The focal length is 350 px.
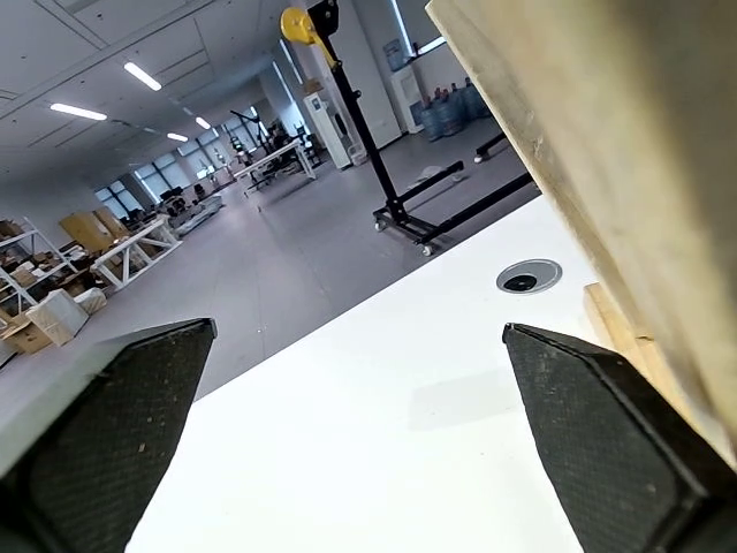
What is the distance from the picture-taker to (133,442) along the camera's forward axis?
66mm

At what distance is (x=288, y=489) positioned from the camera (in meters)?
0.265

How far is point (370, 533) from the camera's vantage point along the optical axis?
0.210 metres

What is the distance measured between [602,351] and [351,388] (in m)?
0.273

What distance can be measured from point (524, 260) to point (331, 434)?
25.5 cm

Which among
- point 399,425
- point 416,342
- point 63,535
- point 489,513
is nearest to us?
point 63,535

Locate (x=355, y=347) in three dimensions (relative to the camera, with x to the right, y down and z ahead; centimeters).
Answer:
(-1.4, 4.9, 37.1)

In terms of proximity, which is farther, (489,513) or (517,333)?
(489,513)

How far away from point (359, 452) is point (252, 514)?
0.301ft

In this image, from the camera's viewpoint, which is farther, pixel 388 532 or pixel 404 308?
pixel 404 308

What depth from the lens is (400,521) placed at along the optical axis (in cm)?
20.8

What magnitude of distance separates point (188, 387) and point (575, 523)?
89 millimetres

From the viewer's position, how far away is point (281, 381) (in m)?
0.379

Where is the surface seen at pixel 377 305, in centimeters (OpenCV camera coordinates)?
(1.0, 0.5, 41.6)

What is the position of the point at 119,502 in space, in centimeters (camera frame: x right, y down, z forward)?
(-4.4, 3.5, 6.1)

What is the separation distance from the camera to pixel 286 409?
34.0cm

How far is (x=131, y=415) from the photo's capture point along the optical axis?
0.065 metres

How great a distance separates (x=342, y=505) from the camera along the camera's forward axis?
0.234 m

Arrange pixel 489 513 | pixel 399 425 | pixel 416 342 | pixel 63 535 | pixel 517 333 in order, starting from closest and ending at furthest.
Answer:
pixel 63 535 → pixel 517 333 → pixel 489 513 → pixel 399 425 → pixel 416 342

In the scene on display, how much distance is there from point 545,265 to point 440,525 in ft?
0.825

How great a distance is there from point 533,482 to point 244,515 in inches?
8.12

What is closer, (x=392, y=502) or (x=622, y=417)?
(x=622, y=417)

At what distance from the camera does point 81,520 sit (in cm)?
5.4
